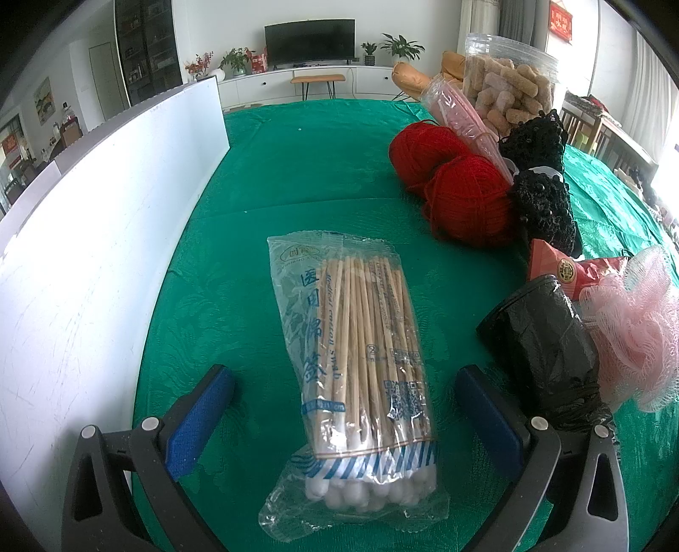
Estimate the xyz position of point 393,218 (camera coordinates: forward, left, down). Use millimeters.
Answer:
(184, -36, -51)

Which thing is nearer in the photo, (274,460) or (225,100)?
(274,460)

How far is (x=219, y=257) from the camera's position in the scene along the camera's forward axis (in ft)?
0.529

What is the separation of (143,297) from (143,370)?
0.147 feet

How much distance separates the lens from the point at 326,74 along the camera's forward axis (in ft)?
6.607

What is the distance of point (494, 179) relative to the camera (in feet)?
0.439

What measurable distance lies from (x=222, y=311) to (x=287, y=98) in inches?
115.77

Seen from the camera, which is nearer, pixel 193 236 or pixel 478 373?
pixel 478 373

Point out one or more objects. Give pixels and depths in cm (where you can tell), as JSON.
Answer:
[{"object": "pink mesh sponge", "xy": [637, 323]}, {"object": "white board", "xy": [85, 238]}, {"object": "black bag roll", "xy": [548, 344], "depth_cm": 8.5}, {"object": "green cloth", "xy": [297, 178], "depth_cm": 21.7}]

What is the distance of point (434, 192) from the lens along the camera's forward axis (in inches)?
6.14

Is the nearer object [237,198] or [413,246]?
[413,246]

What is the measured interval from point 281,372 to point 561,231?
0.178 metres

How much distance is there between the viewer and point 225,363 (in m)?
0.119

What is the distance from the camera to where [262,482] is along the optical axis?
0.281 feet

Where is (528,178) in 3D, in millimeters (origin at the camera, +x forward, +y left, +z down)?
(122, -116, -69)

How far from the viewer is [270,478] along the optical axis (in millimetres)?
87

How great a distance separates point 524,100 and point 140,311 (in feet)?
1.127

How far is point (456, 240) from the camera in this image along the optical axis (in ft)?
0.561
